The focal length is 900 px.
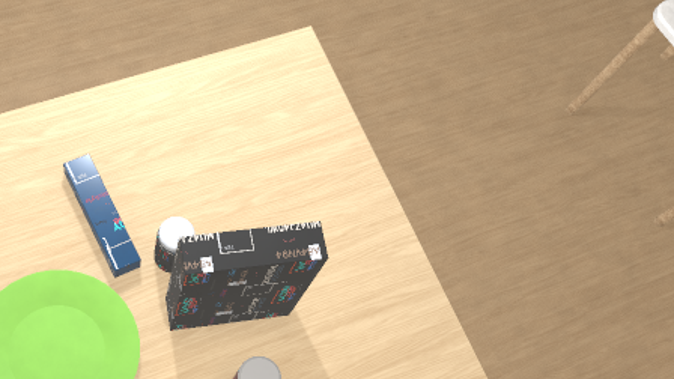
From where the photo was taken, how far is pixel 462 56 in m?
2.58

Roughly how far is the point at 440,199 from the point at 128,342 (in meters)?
1.17

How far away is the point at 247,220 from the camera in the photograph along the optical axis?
60.79 inches

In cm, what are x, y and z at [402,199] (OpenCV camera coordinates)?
(16.7, 2.6, 234.5)

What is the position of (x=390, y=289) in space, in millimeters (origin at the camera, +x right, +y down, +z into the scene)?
(91, 172, 1556)

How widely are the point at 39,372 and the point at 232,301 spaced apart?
0.33 meters

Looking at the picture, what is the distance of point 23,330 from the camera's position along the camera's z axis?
1.37m

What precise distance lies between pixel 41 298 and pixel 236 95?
20.26 inches

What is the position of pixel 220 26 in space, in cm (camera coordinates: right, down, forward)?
(-31.5, -44.2, 243.0)

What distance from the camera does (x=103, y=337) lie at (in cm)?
139.7

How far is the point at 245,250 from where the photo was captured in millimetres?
1214

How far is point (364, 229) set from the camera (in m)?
1.59

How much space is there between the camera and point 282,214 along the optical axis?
1.56m

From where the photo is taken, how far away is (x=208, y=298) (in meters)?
1.30

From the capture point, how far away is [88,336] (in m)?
1.39
